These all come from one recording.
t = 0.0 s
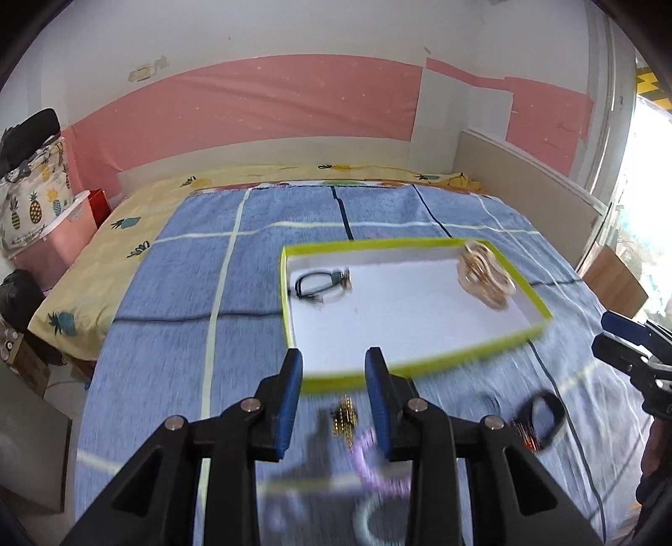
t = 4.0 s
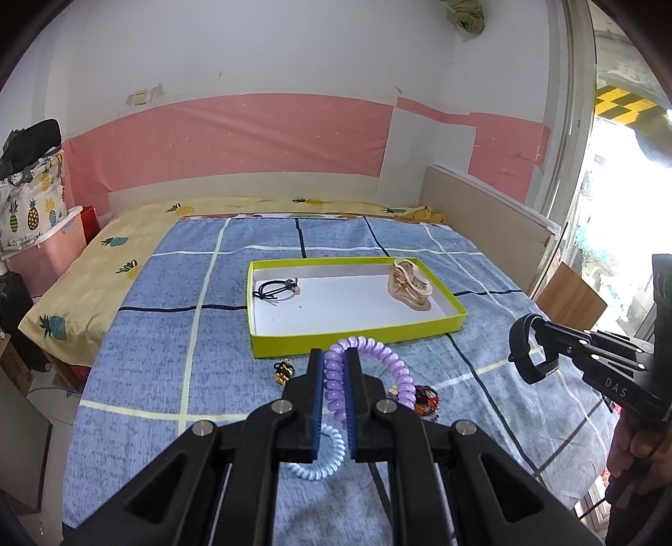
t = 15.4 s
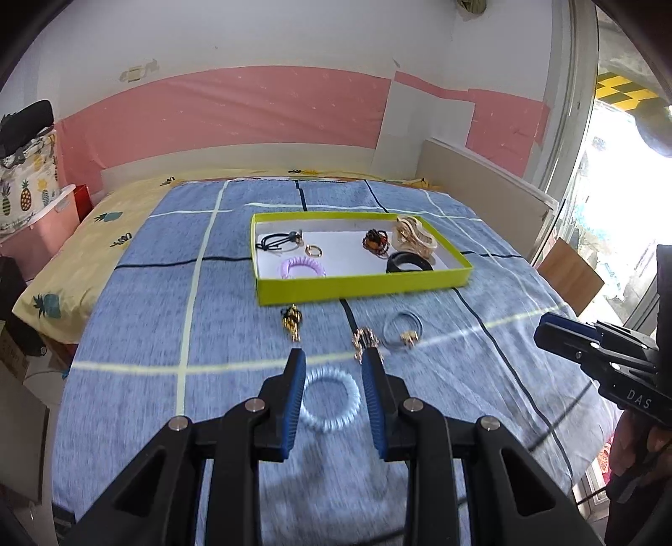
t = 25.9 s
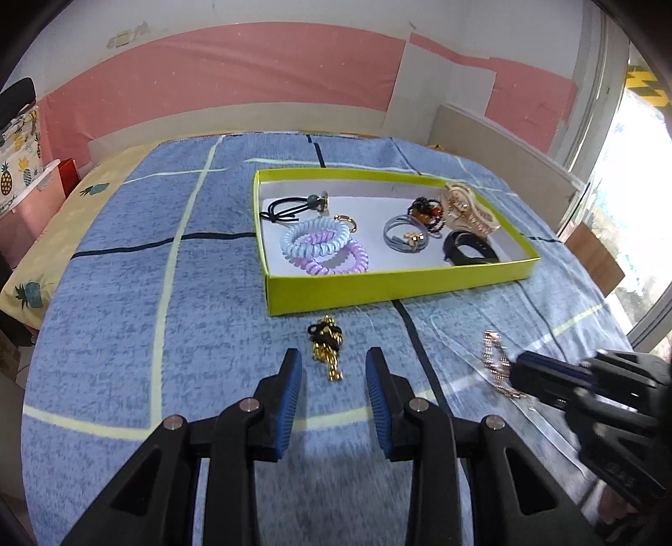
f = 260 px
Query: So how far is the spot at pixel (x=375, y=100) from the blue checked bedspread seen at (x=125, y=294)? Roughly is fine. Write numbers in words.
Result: one hundred forty-four centimetres
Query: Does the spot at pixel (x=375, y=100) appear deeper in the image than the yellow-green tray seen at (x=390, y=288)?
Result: yes
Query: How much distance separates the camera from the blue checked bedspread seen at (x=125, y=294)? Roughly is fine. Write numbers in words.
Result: fifteen centimetres
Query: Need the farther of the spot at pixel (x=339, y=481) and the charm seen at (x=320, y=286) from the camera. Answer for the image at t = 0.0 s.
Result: the charm seen at (x=320, y=286)
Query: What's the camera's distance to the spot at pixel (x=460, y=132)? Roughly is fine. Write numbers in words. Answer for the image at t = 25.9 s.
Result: one hundred three centimetres
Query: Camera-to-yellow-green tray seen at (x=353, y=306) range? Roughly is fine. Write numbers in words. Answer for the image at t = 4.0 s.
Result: thirty-five centimetres
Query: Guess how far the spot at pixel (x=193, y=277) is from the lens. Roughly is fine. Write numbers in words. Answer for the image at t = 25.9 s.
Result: seventeen centimetres
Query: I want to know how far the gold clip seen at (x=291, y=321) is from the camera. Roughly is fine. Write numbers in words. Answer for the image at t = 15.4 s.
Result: twenty-four centimetres
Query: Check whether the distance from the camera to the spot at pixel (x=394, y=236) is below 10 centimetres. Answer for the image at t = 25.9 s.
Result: no
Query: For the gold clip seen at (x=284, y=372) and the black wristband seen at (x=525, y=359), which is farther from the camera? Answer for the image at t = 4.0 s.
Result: the gold clip
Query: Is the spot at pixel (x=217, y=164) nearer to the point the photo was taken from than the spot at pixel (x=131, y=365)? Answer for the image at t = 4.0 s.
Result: no
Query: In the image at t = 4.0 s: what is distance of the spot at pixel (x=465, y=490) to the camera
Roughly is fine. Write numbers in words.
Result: four centimetres
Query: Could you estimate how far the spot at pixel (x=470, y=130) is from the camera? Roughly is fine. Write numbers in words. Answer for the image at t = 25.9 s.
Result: ninety-seven centimetres
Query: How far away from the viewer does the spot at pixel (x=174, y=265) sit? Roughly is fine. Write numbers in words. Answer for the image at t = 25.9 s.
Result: seventeen centimetres
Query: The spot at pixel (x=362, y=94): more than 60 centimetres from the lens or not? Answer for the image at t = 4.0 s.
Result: yes
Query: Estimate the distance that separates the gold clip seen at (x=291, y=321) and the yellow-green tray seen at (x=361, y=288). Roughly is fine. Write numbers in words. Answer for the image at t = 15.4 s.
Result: eight centimetres
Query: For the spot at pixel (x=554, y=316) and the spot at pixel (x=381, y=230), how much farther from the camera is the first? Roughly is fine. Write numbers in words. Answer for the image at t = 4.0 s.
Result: nineteen centimetres
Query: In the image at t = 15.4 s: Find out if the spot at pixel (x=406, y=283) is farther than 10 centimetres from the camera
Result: yes
